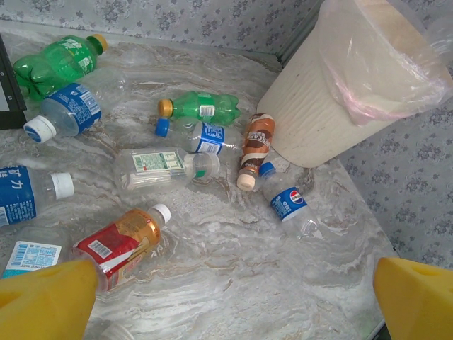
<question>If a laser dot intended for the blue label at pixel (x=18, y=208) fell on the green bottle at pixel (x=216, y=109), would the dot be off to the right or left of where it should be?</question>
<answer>right</answer>
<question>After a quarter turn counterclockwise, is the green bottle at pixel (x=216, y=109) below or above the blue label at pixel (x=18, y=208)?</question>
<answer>above</answer>
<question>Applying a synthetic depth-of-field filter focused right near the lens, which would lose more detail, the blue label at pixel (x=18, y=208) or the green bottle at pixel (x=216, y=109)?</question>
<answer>the green bottle</answer>
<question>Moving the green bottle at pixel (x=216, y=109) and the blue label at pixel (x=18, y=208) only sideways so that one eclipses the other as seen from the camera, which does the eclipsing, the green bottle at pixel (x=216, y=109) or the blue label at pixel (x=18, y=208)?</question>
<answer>the blue label</answer>
